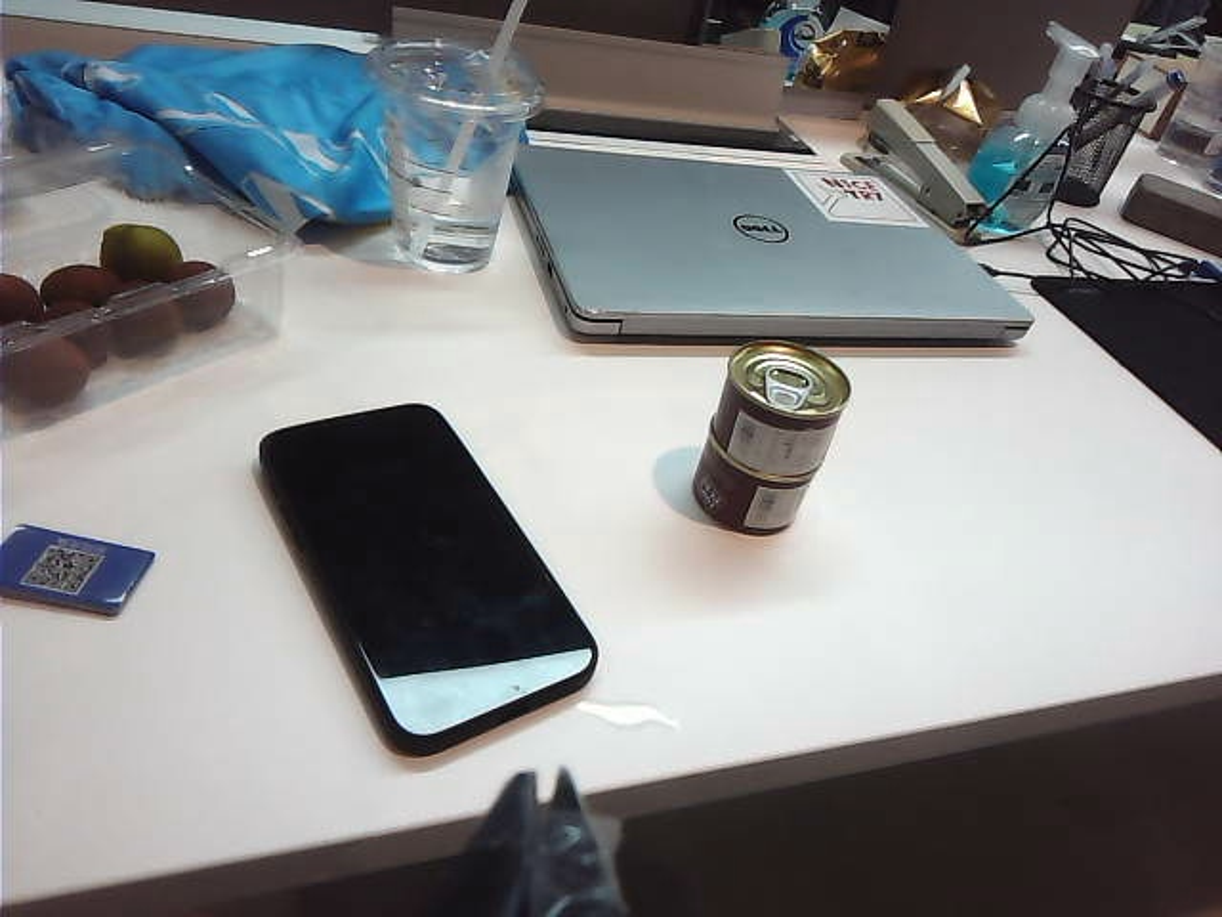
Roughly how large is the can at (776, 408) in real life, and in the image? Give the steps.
Physical size ≈ 4.9 cm
Edge pixels: (722, 393), (834, 424)
Size in pixels = √((834 - 722)² + (424 - 393)²) = 116 px
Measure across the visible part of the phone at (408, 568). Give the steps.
Physical size ≈ 8.3 cm
Edge pixels: (326, 611), (511, 516)
Size in pixels = √((511 - 326)² + (611 - 516)²) = 208 px
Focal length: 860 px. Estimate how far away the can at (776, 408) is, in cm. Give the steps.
Distance from the camera = focal length × physical size / size in pixels = 860 × 4.9 / 116 = 36.3 cm
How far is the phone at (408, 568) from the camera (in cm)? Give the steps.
Distance from the camera = focal length × physical size / size in pixels = 860 × 8.3 / 208 = 34.3 cm
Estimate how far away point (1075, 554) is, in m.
0.441
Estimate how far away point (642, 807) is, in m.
0.303
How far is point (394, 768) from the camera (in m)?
0.284
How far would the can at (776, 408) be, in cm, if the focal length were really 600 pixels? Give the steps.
Distance from the camera = focal length × physical size / size in pixels = 600 × 4.9 / 116 = 25.3 cm
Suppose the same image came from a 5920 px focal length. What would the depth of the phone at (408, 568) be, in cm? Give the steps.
Distance from the camera = focal length × physical size / size in pixels = 5920 × 8.3 / 208 = 236.2 cm
